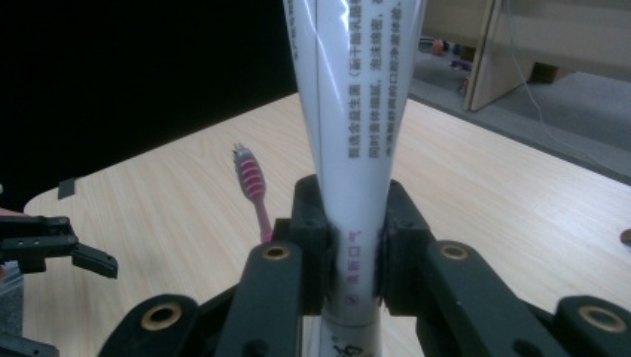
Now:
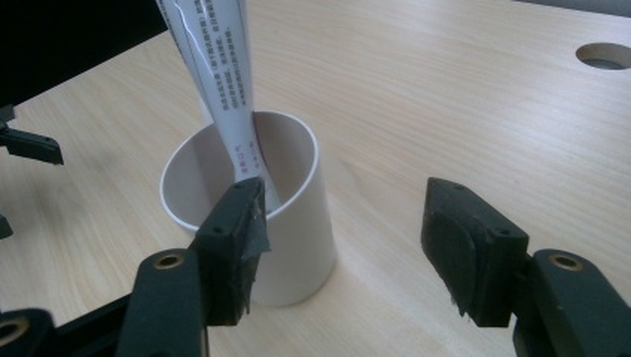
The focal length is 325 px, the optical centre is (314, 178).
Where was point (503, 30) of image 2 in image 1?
[545, 191]
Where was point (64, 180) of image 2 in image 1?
[107, 283]
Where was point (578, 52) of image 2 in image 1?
[622, 235]
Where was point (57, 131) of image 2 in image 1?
[108, 218]
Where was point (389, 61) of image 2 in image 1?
[430, 206]
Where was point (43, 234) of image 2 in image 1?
[77, 344]
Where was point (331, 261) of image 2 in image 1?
out of view
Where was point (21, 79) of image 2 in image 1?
[85, 145]
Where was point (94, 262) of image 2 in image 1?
out of view
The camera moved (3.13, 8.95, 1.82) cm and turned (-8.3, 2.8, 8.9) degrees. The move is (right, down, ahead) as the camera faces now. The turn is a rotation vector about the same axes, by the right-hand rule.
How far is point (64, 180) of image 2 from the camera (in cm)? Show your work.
Match in image 1: (107, 283)
Lens distortion: small
Without the rotation = (107, 283) rotated by (8.3, -2.8, -8.9) degrees = (109, 267)
Parallax in y = 267 - 180 = 87 px
Pixels from centre = 267 - 178 = 89 px
Depth = (focal length * move down - pixels from centre * move ahead) / parallax = (325 * 8.95 - 89 * 1.82) / 87 = (2908.75 - 161.98) / 87 = 2746.77 / 87 = 31.6 cm
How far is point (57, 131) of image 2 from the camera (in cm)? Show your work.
Match in image 1: (108, 218)
Lens distortion: small
Without the rotation = (108, 218) rotated by (8.3, -2.8, -8.9) degrees = (94, 205)
Parallax in y = 205 - 131 = 74 px
Pixels from centre = 205 - 178 = 27 px
Depth = (focal length * move down - pixels from centre * move ahead) / parallax = (325 * 8.95 - 27 * 1.82) / 74 = (2908.75 - 49.14) / 74 = 2859.61 / 74 = 38.6 cm
